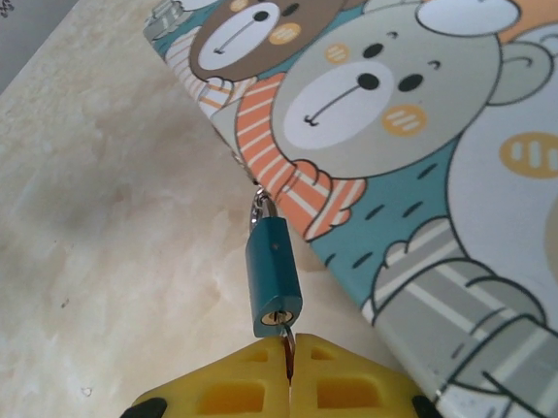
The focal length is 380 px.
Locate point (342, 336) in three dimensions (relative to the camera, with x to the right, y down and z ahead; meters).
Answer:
(0.021, 0.042, 0.126)

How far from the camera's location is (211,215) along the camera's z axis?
185mm

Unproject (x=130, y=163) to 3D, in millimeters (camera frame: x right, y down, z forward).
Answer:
(-95, -29, 246)

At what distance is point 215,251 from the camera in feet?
0.566

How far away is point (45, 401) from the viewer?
7.02 inches

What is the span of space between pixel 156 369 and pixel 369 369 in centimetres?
11.3

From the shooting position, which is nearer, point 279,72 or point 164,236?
point 279,72

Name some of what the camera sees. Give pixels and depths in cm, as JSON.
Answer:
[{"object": "tin", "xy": [439, 121], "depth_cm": 6.2}, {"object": "key", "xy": [288, 352], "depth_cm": 8.1}, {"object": "worktop", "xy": [80, 218], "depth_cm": 24.2}, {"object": "padlock", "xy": [271, 275], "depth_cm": 9.3}]

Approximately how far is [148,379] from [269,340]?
95 millimetres

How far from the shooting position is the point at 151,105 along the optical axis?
269mm

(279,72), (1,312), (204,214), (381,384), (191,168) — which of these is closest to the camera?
(381,384)

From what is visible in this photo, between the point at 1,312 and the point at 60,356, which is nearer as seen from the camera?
the point at 60,356

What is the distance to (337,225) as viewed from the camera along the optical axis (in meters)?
0.061

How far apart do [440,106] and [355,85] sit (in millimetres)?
18

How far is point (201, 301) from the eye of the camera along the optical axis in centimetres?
16.2

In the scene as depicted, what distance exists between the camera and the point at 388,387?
6.6 centimetres

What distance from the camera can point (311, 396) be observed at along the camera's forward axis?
0.211ft

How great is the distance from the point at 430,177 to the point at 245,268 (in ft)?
0.370
